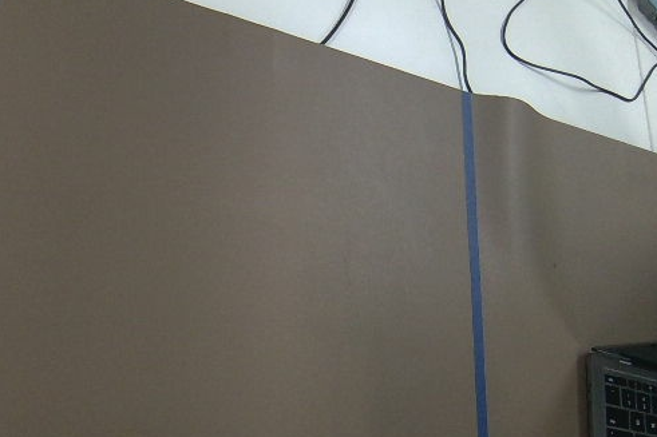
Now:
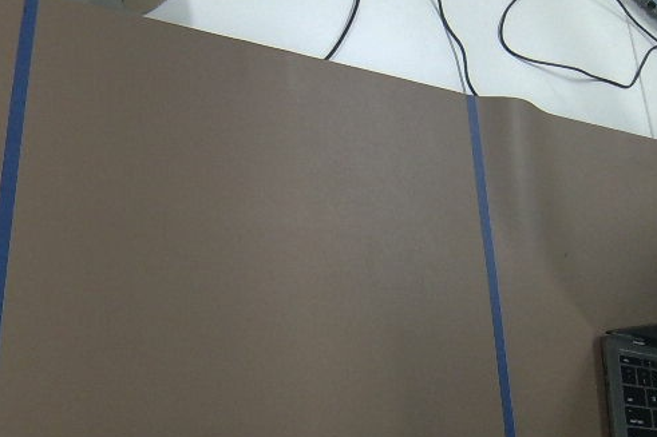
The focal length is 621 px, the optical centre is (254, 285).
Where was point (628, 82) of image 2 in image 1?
[631, 95]
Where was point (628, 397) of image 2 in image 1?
[610, 419]
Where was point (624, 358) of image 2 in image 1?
[608, 378]
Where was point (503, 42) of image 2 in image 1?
[505, 43]
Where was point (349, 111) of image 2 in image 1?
[336, 97]
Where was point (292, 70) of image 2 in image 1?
[278, 49]
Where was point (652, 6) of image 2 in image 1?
out of view
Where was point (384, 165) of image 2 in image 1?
[369, 156]
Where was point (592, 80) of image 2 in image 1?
[594, 90]
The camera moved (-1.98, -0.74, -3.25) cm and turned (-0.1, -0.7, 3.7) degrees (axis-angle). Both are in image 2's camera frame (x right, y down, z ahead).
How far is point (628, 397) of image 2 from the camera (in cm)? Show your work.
Same point in image 1: (610, 419)
Lens distortion: small
Corrected for the turn = (610, 419) rotated by (0.1, 0.7, -3.7) degrees = (628, 395)
Disparity in y = 395 - 397 = -2 px, too small to triangulate
Depth by eye ≈ 56.0 cm
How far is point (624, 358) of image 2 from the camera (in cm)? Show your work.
Same point in image 1: (608, 378)
Lens distortion: small
Corrected for the turn = (608, 378) rotated by (0.1, 0.7, -3.7) degrees = (623, 354)
Disparity in y = 354 - 358 = -4 px, too small to triangulate
Depth by eye ≈ 57.1 cm
